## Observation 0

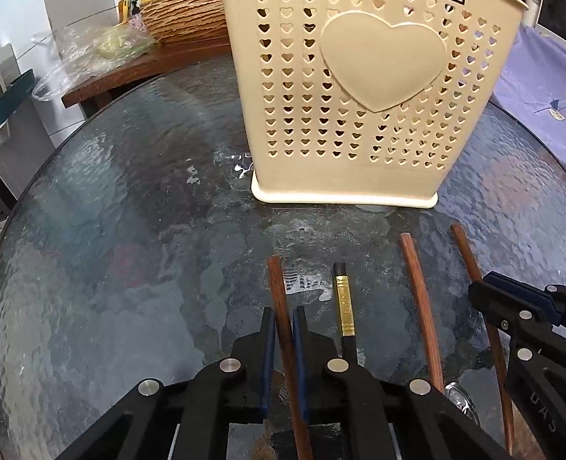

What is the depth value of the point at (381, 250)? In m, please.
0.151 meters

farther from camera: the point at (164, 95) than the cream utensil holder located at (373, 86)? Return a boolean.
True

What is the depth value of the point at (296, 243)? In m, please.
0.156 meters

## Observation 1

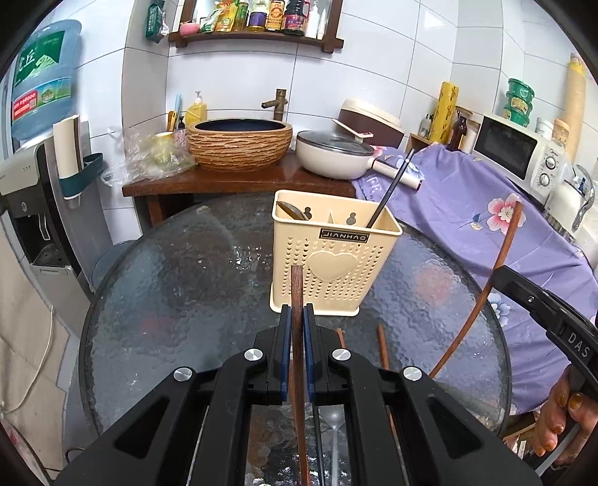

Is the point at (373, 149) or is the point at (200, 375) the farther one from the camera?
The point at (373, 149)

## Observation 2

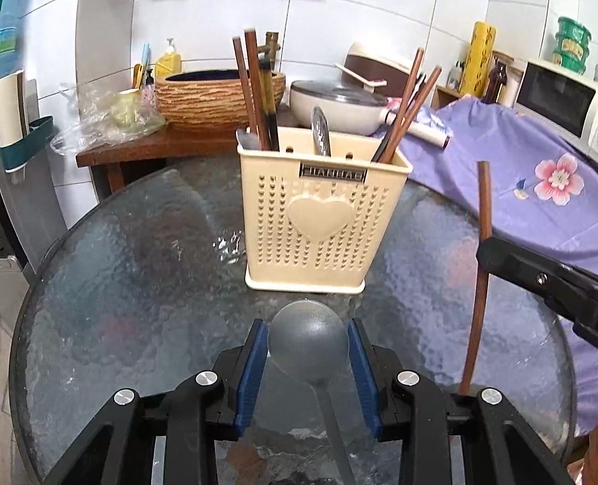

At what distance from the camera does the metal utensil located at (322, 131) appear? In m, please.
0.255 meters

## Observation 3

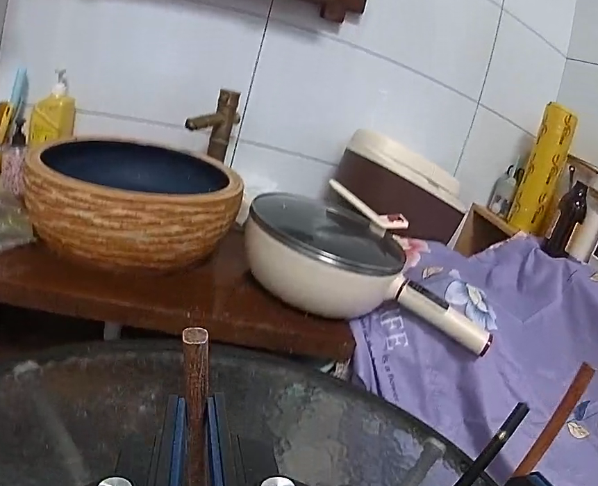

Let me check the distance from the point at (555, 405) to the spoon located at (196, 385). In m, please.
0.765 meters

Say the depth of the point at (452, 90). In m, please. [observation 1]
0.726 meters

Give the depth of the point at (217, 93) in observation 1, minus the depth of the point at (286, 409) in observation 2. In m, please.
0.604 meters

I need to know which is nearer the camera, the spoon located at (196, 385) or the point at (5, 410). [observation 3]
The spoon located at (196, 385)

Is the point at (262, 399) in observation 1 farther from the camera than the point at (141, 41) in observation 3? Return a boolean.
False

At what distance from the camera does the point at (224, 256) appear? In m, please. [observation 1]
0.399 meters

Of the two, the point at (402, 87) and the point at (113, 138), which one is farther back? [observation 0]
The point at (113, 138)

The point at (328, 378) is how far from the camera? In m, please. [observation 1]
0.070 meters

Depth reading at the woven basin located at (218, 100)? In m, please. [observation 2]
0.601 meters

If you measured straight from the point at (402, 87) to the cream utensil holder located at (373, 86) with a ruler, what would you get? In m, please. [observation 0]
0.015 meters

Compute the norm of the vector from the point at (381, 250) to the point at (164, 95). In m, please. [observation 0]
0.328 meters

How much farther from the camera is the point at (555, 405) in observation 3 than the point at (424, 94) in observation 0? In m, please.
0.530 meters

